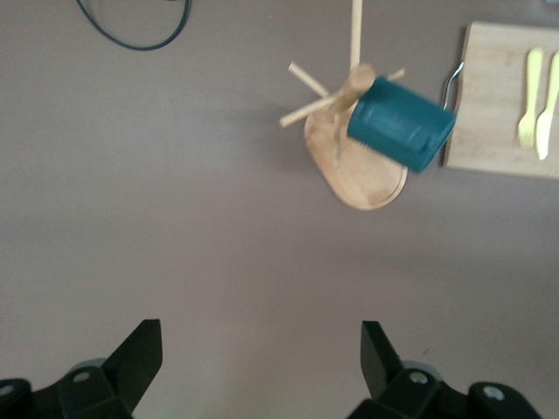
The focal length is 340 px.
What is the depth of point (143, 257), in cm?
65.8
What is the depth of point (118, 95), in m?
0.616
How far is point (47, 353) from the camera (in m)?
0.696
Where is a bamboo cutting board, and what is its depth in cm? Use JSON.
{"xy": [484, 144], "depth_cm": 58.7}
